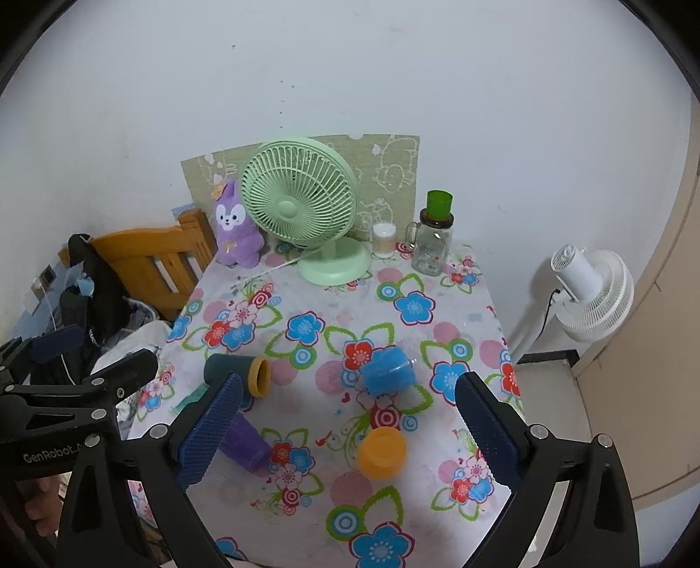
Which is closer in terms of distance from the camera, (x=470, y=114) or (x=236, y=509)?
(x=236, y=509)

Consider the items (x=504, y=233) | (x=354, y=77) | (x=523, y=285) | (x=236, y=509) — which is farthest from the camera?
(x=523, y=285)

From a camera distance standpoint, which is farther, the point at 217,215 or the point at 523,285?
the point at 523,285

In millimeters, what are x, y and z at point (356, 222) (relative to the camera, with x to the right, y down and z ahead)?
(23, -198, 680)

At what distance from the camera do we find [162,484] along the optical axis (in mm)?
46

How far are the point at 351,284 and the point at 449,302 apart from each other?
0.218 metres

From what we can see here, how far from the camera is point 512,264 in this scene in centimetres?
72.8

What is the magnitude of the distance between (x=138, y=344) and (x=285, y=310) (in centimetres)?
52.4

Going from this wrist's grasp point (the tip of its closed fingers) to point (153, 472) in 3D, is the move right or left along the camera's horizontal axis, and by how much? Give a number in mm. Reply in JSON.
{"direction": "left", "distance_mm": 56}

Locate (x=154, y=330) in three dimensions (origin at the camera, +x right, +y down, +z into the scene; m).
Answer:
(-0.621, 0.100, 0.697)

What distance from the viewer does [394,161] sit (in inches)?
21.74

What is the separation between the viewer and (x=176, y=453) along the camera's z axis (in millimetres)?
60

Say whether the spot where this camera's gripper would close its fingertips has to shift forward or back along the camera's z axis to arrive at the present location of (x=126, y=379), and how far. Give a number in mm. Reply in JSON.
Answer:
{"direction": "back", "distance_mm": 32}

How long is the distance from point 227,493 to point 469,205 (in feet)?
2.602

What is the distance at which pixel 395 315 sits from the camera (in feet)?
1.732

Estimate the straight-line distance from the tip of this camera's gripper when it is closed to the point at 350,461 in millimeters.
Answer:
292

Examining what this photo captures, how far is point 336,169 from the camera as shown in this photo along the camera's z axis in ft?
1.229

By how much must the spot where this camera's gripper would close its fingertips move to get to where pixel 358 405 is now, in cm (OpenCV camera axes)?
(1.5, 13.3, 27.5)

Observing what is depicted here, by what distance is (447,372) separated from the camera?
0.432 m

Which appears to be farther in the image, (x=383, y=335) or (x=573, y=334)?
(x=573, y=334)

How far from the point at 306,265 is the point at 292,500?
0.491 meters

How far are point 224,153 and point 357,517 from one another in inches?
30.56

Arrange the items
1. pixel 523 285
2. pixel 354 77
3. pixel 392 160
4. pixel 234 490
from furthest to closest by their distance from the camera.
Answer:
1. pixel 523 285
2. pixel 392 160
3. pixel 354 77
4. pixel 234 490

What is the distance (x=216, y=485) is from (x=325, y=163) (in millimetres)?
527

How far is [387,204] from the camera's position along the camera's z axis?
2.086ft

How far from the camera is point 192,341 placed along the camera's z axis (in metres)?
0.507

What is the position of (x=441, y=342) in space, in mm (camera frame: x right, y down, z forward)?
(173, 81, 474)
